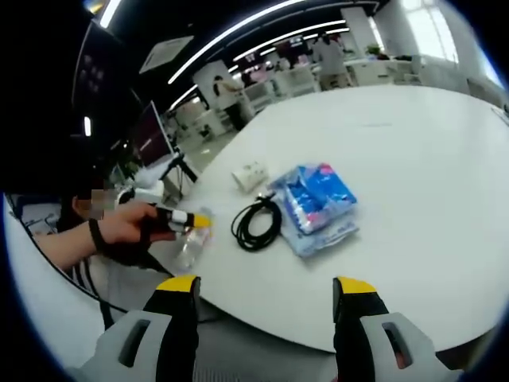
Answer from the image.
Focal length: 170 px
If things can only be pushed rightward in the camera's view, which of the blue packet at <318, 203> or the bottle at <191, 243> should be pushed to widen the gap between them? The blue packet.
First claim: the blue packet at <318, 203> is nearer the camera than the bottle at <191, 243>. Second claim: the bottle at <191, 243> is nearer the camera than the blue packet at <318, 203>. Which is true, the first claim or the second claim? The first claim.
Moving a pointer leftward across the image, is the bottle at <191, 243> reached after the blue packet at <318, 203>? Yes.
